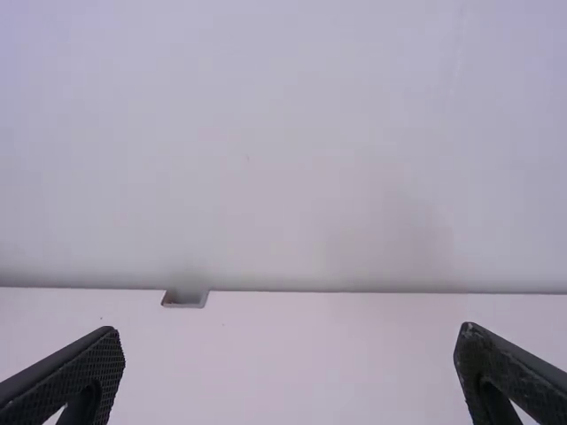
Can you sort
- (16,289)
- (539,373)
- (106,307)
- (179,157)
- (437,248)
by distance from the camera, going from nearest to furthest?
1. (539,373)
2. (179,157)
3. (437,248)
4. (106,307)
5. (16,289)

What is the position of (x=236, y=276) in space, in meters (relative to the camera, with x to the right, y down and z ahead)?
(-0.072, 0.090, 0.519)

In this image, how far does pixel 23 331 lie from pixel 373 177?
511 millimetres

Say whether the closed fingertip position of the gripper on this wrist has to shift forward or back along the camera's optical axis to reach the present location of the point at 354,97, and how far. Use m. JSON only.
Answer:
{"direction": "forward", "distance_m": 0.263}

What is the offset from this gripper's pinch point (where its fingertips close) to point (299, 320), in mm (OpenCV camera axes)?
(19, 103, 367)

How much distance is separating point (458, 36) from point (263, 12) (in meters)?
0.18

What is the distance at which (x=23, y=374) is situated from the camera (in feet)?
0.22

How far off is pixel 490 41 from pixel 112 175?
1.444ft

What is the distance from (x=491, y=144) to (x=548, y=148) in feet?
0.20

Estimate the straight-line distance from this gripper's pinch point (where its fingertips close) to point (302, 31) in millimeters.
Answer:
314

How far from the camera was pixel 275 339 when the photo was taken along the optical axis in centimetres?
43.9

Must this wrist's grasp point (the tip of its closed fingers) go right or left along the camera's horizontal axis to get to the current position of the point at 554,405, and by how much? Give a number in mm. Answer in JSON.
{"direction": "right", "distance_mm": 47}

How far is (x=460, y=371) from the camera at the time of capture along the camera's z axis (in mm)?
93

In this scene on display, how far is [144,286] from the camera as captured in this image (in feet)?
1.80

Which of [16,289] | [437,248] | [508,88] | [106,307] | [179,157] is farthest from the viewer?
[16,289]

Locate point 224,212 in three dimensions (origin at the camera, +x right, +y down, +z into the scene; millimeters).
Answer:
(-78, -6, 455)

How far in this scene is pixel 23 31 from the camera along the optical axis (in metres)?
0.35

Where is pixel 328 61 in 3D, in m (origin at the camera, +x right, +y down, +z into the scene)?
(0.043, -0.153, 0.341)

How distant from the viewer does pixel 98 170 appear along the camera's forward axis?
0.44m

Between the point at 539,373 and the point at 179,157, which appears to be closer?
the point at 539,373

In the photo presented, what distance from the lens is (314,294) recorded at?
0.49 meters

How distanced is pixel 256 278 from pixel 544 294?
40.8cm

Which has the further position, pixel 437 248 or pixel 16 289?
pixel 16 289

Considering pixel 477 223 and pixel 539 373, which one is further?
pixel 477 223

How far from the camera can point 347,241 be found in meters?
0.46

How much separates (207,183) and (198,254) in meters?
0.12

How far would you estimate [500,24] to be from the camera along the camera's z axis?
1.017ft
